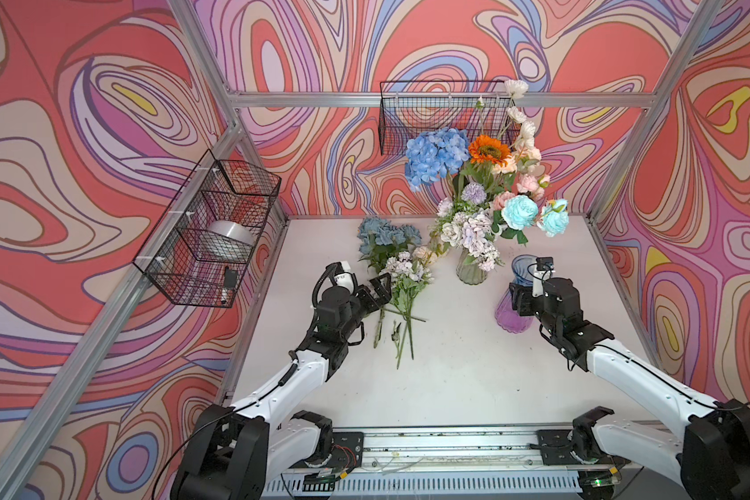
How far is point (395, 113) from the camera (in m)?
1.00
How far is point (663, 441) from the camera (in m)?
0.52
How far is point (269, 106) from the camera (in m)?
0.95
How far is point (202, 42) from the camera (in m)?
0.79
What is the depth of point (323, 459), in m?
0.67
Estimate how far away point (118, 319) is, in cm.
56.7
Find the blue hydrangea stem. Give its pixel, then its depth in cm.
(433, 155), 72.2 cm
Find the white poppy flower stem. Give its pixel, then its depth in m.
(515, 87), 0.767 m
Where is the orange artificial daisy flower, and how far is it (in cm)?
(484, 147), 77.1 cm
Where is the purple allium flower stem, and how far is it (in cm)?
(473, 192), 82.2 cm
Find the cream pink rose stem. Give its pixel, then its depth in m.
(523, 159), 0.853 m
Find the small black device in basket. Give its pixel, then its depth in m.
(230, 278), 0.741 m
